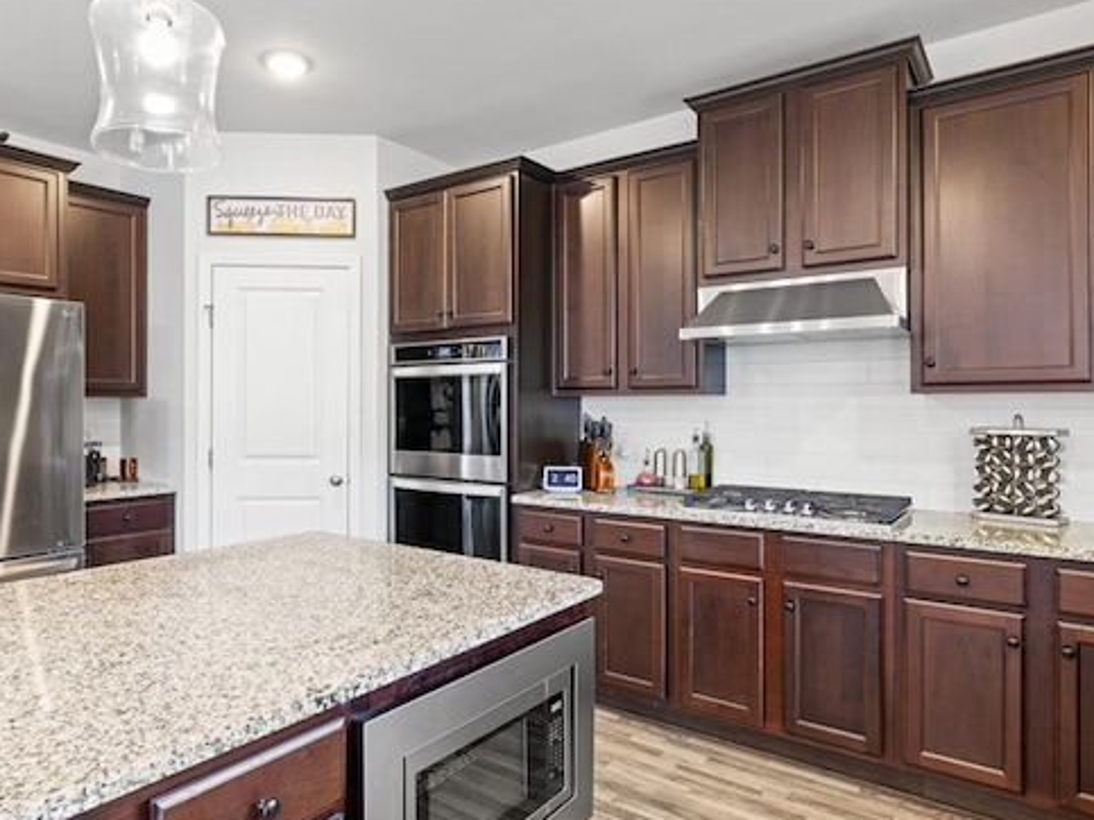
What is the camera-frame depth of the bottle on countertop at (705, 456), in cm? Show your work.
Edge pixels: (705, 424), (705, 488)
Actual span across the line of sight ≈ 29.8 cm
Span in the image = 488 - 424 = 64 px
Focal length ≈ 760 px
Distance = focal length * actual span / span in the image = 760 * 29.8 / 64 = 353.9 cm
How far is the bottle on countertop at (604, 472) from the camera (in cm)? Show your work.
Edge pixels: (604, 447), (604, 492)
Actual span across the line of sight ≈ 21.8 cm
Span in the image = 492 - 447 = 45 px
Distance = focal length * actual span / span in the image = 760 * 21.8 / 45 = 368.2 cm
